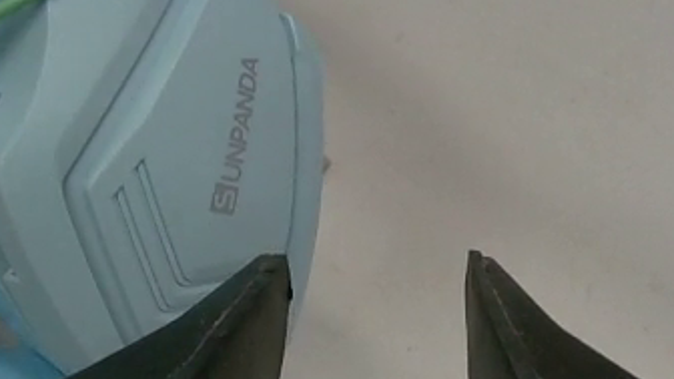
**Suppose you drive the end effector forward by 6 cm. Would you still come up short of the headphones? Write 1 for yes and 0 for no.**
0

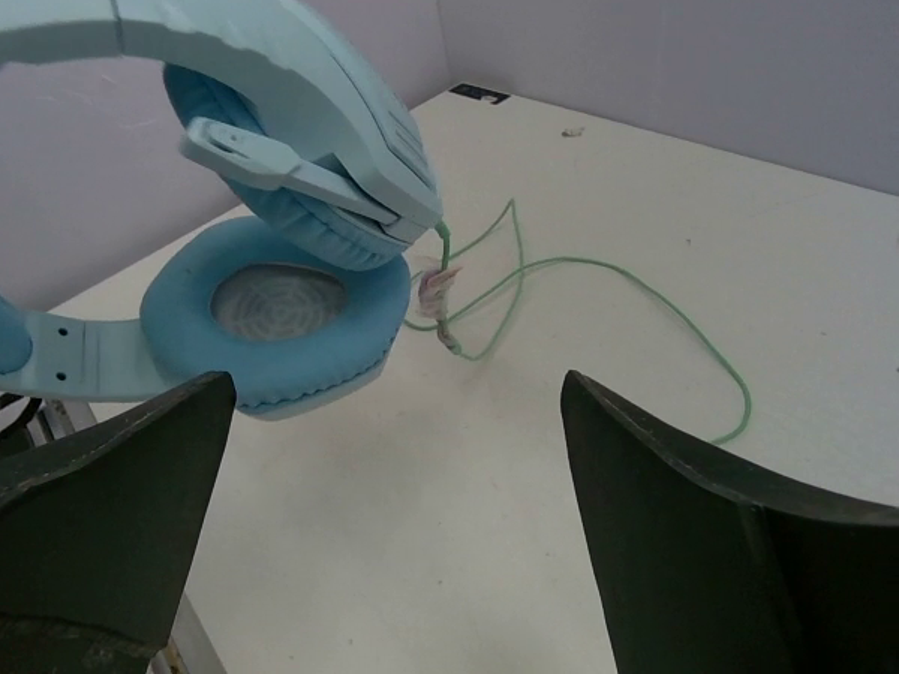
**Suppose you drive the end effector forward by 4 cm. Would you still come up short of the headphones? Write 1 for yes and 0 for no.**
1

